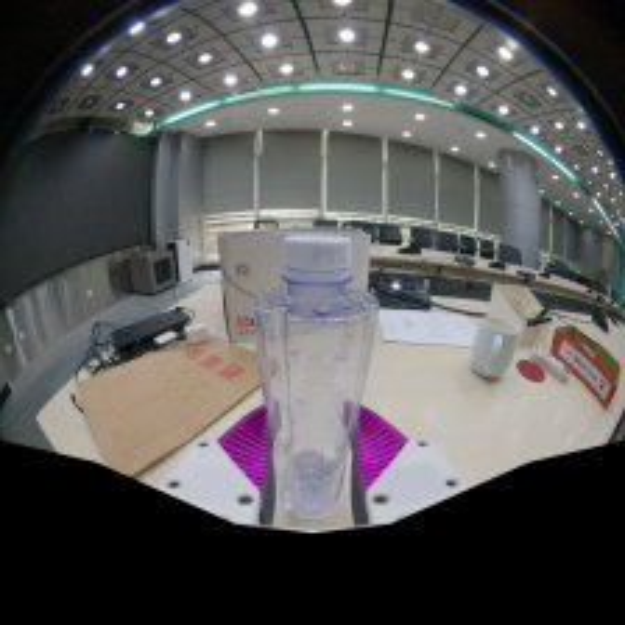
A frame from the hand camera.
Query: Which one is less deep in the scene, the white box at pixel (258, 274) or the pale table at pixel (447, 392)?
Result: pale table
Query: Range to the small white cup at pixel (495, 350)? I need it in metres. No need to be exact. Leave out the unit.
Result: 0.3
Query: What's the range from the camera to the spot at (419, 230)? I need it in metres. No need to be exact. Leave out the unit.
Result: 4.8
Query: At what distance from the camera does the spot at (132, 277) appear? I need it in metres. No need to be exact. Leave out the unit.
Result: 3.2
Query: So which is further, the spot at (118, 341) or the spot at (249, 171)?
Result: spot at (249, 171)
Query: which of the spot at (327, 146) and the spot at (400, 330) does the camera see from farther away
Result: spot at (327, 146)
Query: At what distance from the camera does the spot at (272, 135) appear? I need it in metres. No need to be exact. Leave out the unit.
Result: 4.2
